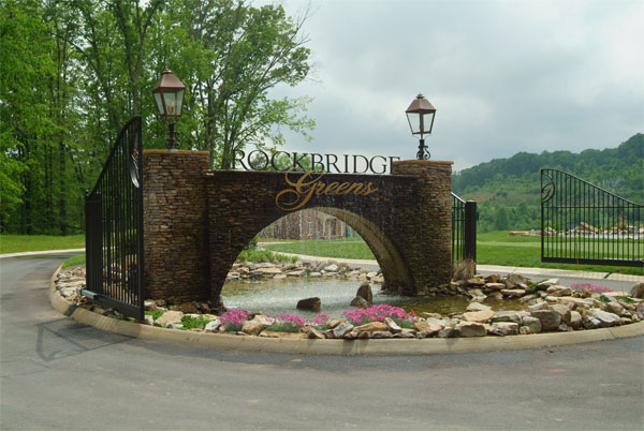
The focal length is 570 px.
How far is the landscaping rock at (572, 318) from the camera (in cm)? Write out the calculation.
Endpoints: (573, 310), (573, 329)
Physical size ≈ 28.2 cm
Apparent size = 329 - 310 = 19 px
Distance from the camera = focal length × physical size / apparent size = 570 × 28.2 / 19 = 846.0 cm
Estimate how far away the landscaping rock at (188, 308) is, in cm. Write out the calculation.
Endpoints: (180, 307), (197, 307)
Physical size ≈ 33.8 cm
Apparent size = 197 - 180 = 17 px
Distance from the camera = focal length × physical size / apparent size = 570 × 33.8 / 17 = 1133.3 cm
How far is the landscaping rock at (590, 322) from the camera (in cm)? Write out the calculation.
Endpoints: (582, 322), (601, 322)
Physical size ≈ 27.4 cm
Apparent size = 601 - 582 = 19 px
Distance from the camera = focal length × physical size / apparent size = 570 × 27.4 / 19 = 822.0 cm
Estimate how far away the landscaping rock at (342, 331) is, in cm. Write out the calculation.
Endpoints: (333, 336), (350, 323)
Physical size ≈ 29.0 cm
Apparent size = √((350 - 333)² + (336 - 323)²) = 21 px
Distance from the camera = focal length × physical size / apparent size = 570 × 29.0 / 21 = 787.1 cm
